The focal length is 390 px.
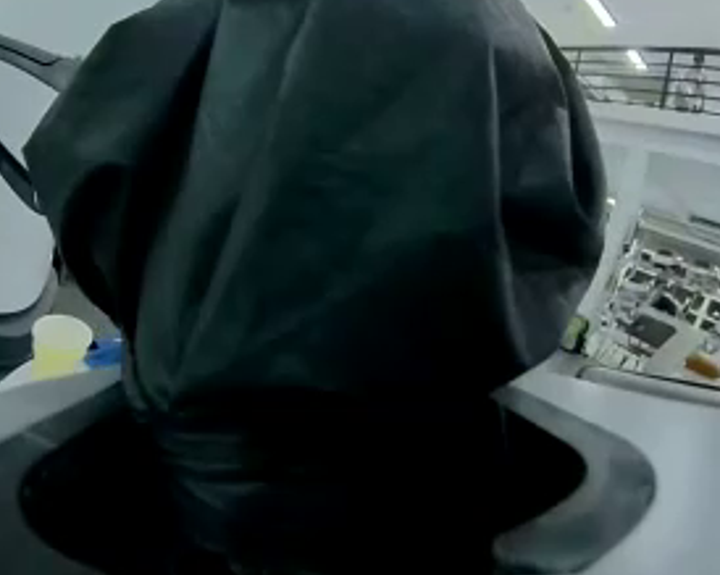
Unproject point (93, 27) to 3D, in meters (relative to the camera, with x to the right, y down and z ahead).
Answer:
(-1.534, -1.418, 1.617)

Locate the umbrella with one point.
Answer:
(332, 182)

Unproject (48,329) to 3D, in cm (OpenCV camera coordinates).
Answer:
(-39.0, 7.7, 43.2)

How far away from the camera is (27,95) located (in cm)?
78.0

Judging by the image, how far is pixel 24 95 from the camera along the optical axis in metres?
0.774

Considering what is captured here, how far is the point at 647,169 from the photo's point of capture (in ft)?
13.392

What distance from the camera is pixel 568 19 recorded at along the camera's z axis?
6483 millimetres

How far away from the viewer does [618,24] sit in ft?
20.086

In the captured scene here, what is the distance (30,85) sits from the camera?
0.770 meters

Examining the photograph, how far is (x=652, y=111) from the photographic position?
3.709m

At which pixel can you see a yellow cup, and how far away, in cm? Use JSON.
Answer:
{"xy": [64, 345], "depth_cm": 43.0}

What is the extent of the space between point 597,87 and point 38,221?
249.66 inches

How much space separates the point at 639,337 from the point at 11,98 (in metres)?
5.157

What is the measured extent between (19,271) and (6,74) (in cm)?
62.1

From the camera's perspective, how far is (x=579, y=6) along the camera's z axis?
6.034m
